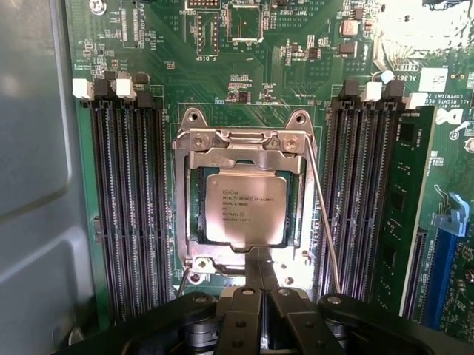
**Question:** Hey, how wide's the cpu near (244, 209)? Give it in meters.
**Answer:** approximately 0.044 m

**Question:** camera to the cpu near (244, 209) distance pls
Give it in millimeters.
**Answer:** approximately 158 mm

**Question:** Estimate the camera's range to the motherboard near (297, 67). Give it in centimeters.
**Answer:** approximately 14.7 cm

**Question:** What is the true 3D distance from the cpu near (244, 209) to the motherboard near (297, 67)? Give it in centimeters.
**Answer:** approximately 7.9 cm

